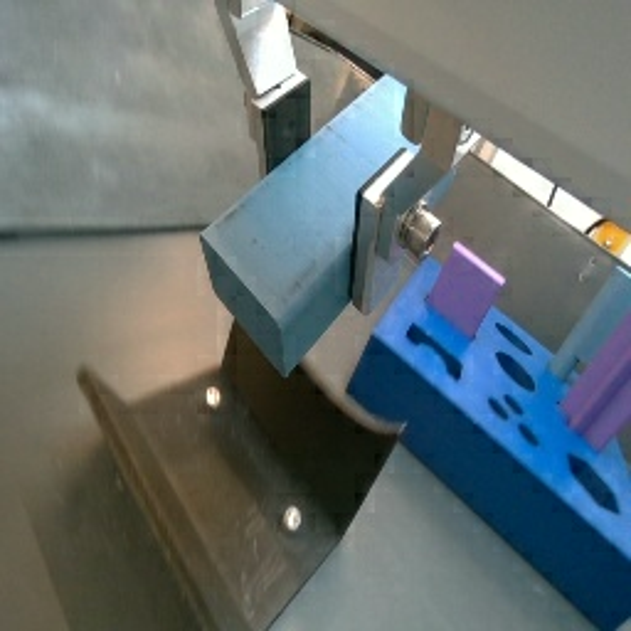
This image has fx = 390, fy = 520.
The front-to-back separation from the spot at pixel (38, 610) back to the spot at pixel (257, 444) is 90mm.
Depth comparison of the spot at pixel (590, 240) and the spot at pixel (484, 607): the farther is the spot at pixel (590, 240).
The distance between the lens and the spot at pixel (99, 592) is 165mm.
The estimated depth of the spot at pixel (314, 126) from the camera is 559mm.
